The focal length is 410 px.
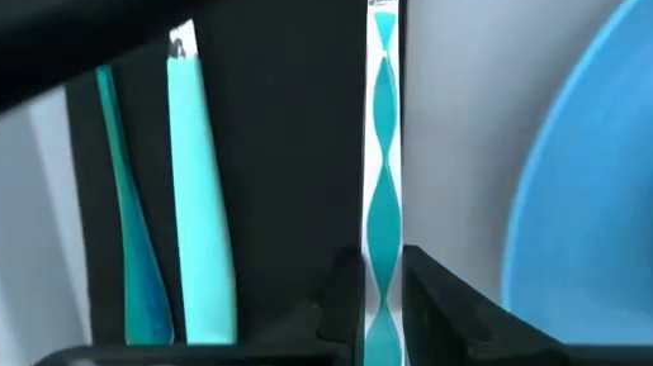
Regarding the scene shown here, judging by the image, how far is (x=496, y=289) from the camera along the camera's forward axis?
0.579ft

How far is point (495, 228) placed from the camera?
170mm

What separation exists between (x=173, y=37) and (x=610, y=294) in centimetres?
20.0

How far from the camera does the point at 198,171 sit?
156mm

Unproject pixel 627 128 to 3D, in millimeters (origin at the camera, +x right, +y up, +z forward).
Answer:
(113, 21, 147)

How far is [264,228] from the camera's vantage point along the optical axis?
169 millimetres

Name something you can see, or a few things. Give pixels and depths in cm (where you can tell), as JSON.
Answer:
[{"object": "black napkin", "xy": [283, 153], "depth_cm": 16.2}, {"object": "teal-and-white patterned handle", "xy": [382, 153]}]

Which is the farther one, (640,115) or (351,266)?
(640,115)

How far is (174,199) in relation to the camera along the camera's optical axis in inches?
6.63

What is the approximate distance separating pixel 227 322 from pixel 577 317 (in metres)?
0.15

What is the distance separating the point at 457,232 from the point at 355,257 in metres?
0.09

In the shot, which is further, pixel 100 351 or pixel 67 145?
pixel 67 145

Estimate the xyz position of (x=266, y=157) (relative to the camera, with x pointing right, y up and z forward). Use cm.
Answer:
(-2.3, 1.0, 16.3)

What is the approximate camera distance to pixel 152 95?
0.520 feet

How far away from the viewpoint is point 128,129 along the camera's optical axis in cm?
16.3

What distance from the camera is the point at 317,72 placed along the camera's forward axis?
15.4 centimetres

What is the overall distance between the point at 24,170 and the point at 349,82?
132 millimetres
